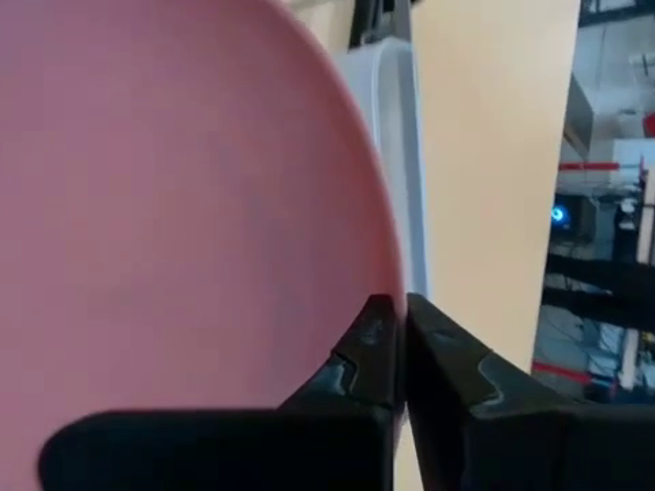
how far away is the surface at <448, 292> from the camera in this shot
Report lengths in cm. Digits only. 64.5
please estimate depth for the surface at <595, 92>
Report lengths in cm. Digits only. 454.7
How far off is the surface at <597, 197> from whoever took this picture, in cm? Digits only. 269.7
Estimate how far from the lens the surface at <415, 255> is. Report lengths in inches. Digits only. 12.2
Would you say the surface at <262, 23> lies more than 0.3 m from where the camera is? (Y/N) N
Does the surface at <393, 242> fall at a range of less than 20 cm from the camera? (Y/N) Y
